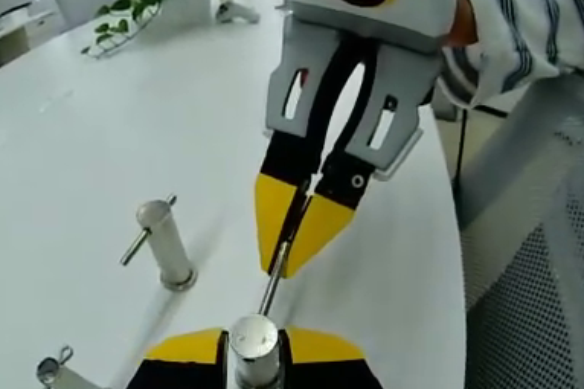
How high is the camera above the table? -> 186 mm
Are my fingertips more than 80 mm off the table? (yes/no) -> no
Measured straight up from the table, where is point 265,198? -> 80 mm
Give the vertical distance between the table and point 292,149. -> 99 mm
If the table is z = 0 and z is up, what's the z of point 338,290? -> 0 mm
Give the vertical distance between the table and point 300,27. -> 148 mm
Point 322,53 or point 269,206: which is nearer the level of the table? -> point 269,206
